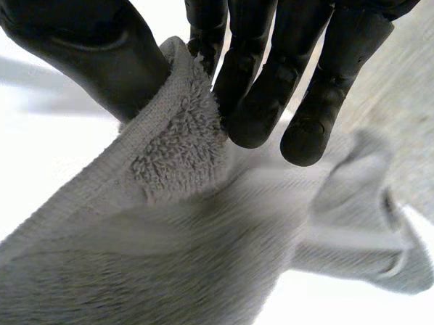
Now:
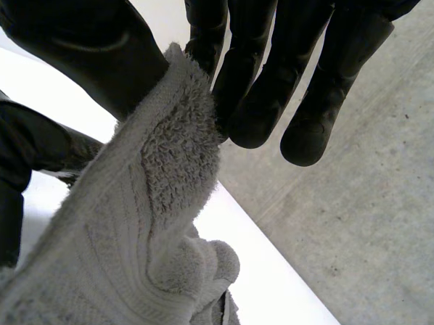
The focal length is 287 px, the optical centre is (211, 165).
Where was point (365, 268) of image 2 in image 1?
out of view
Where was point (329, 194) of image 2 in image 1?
[433, 95]
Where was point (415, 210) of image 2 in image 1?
out of view
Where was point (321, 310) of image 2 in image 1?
out of view
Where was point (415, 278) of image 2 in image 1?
out of view
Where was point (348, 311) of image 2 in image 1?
out of view
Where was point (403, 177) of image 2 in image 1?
out of view
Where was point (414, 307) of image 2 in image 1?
out of view
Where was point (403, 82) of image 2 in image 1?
out of view
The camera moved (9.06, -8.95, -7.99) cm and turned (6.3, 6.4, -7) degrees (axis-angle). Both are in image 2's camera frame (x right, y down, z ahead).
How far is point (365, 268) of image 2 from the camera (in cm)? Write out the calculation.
Same point in image 1: out of view, so can't triangulate
Depth by eye ≈ 62.2 cm
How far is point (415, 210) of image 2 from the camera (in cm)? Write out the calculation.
Same point in image 1: out of view, so can't triangulate
Depth by eye ≈ 58.1 cm
